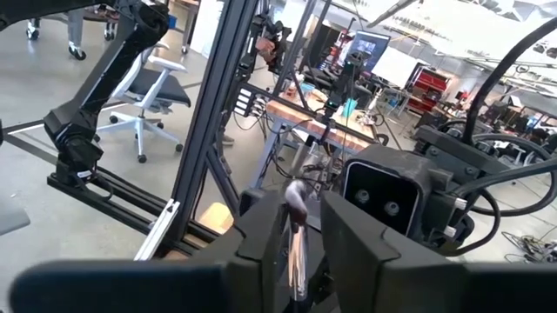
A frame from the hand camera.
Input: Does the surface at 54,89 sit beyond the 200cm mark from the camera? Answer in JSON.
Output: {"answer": true}
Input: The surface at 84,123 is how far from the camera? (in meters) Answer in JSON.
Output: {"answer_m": 0.511}
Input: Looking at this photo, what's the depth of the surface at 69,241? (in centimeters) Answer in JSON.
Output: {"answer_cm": 138.1}
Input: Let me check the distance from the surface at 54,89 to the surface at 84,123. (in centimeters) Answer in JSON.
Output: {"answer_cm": 274.3}
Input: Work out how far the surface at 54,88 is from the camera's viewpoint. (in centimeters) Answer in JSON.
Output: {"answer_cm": 260.3}
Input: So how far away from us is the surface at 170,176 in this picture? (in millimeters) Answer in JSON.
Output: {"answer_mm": 2107}
